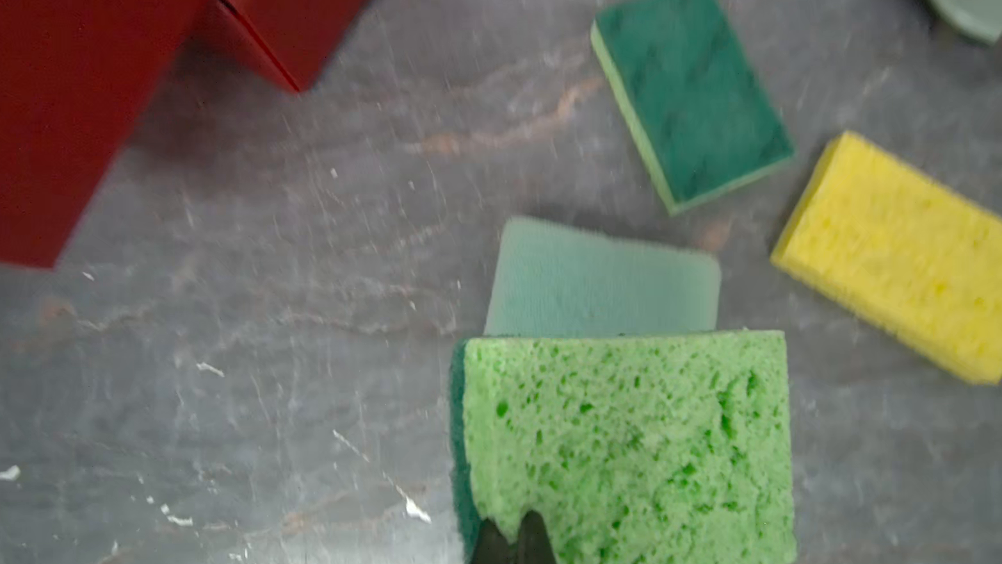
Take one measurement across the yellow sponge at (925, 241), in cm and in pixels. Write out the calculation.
Actual size ≈ 7.8 cm
Edge pixels: (878, 325), (954, 192)
Size in pixels = √((954 − 878)² + (325 − 192)²) = 153 px
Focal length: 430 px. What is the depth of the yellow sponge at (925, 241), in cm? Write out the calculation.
Distance from the camera = focal length × actual size / size in pixels = 430 × 7.8 / 153 = 21.9 cm
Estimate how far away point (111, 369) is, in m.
0.240
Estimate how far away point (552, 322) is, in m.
0.212
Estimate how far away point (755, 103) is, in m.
0.234
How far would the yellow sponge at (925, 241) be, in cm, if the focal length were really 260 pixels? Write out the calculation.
Distance from the camera = focal length × actual size / size in pixels = 260 × 7.8 / 153 = 13.3 cm
